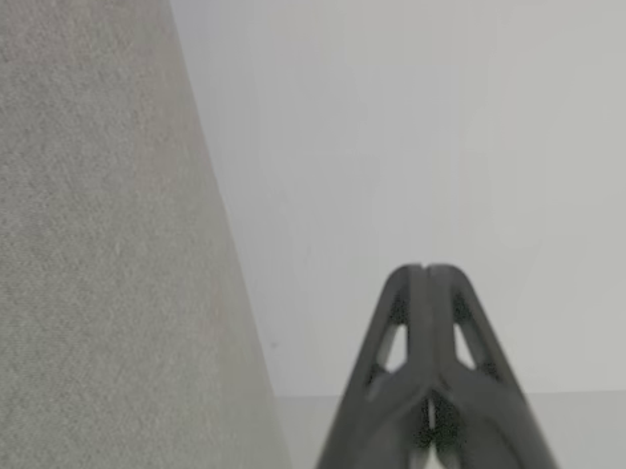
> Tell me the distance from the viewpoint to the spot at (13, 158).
21.5 centimetres
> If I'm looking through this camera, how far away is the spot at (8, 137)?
21.3 centimetres
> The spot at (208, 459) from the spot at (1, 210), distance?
18.9 centimetres
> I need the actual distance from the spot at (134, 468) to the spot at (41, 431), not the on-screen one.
6.2 centimetres
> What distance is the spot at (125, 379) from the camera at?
27.2 centimetres
